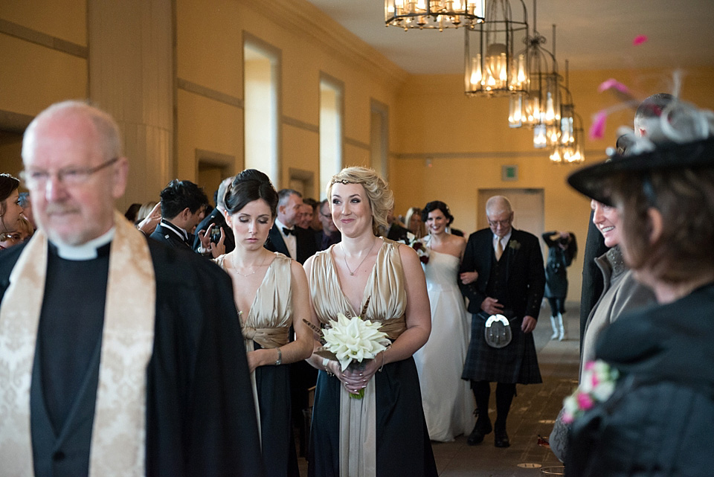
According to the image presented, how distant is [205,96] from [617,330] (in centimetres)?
931

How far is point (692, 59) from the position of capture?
57.1ft

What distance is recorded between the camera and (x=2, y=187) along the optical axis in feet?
15.8

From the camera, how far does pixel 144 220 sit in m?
5.79

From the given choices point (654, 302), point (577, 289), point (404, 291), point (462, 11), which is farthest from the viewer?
point (577, 289)

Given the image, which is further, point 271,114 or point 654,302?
point 271,114

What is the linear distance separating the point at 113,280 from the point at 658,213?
1343mm

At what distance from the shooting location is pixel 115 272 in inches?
84.7

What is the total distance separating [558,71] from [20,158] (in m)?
13.4

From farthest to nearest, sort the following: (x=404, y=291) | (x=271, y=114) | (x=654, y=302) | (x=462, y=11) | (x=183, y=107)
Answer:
1. (x=271, y=114)
2. (x=183, y=107)
3. (x=462, y=11)
4. (x=404, y=291)
5. (x=654, y=302)

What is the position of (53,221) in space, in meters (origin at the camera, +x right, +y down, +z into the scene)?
(-0.73, -0.04, 1.99)

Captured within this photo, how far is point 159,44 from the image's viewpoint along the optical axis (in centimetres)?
886

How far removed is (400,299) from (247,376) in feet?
5.81

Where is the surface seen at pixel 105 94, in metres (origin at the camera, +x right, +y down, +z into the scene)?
(-2.49, -1.42, 8.21)

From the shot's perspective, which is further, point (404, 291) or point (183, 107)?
point (183, 107)

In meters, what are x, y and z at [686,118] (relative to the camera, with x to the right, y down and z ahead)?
(0.65, -0.24, 1.63)

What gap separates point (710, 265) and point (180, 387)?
4.27 ft

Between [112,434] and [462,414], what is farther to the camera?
[462,414]

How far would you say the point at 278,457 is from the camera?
3670 millimetres

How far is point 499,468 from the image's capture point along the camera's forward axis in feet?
19.1

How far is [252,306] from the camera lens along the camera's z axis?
149 inches

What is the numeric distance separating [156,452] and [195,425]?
115 mm

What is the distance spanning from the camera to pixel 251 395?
224 cm
